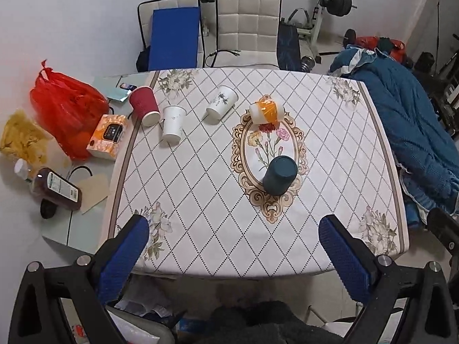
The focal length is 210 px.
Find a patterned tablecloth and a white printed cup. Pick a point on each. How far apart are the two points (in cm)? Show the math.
Patterned tablecloth: at (204, 216), depth ≈ 48.3 cm
White printed cup: at (222, 103), depth ≈ 58.2 cm
Difference in the image plane ≈ 29.7 cm
Depth difference = 58.2 − 48.3 = 9.9 cm
Distance = √(difference in the image plane² + depth difference²) = √(29.7² + 9.9²) = 31.3 cm
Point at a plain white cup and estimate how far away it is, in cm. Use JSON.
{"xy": [173, 123], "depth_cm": 54.7}
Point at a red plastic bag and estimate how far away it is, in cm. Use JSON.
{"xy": [63, 109], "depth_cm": 45.5}
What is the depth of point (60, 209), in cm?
46.7
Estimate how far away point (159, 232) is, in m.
0.459
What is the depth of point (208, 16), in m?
1.903
